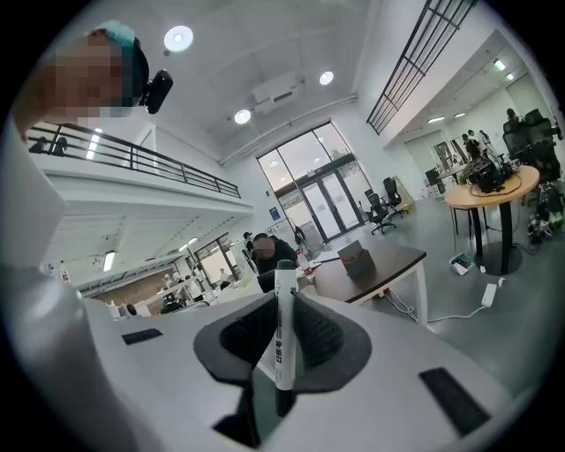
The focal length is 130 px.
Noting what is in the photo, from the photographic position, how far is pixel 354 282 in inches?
26.15

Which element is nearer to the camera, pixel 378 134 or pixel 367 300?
pixel 367 300

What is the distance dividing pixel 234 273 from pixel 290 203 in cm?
392.8

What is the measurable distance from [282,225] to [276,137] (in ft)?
11.709

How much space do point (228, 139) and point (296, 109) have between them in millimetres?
3027

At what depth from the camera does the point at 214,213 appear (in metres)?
3.219

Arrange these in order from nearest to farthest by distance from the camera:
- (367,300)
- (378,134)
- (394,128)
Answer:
(367,300) → (394,128) → (378,134)

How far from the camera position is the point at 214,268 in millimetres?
5752

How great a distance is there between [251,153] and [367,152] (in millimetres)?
4676

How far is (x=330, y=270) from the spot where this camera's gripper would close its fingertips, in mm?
968

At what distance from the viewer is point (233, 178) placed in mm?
5208

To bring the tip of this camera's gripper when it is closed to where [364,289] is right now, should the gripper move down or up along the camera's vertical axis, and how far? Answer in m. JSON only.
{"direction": "down", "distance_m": 0.259}

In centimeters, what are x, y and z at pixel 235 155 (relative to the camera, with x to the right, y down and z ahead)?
(-196.6, -279.6, 477.2)

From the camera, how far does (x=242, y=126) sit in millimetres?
4474

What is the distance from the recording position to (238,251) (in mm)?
4996

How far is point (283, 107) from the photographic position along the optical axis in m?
4.247

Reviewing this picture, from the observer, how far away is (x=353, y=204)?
484.3 cm

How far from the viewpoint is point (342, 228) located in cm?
500.2

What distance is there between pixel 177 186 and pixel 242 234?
3.471 meters

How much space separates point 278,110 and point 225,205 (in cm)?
430.5

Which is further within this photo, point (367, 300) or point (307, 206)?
point (307, 206)

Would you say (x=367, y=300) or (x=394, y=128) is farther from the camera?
(x=394, y=128)

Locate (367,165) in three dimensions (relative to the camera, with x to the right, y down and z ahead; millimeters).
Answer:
(3150, -2298, 4332)

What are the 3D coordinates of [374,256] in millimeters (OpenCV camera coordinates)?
(621, 211, 807)

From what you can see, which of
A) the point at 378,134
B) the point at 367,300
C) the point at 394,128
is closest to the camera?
the point at 367,300

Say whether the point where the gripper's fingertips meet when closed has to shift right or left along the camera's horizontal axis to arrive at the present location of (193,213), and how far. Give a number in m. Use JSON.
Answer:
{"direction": "left", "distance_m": 1.989}

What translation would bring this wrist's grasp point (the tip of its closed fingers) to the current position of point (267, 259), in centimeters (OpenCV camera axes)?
(-20.6, 35.8, 146.5)
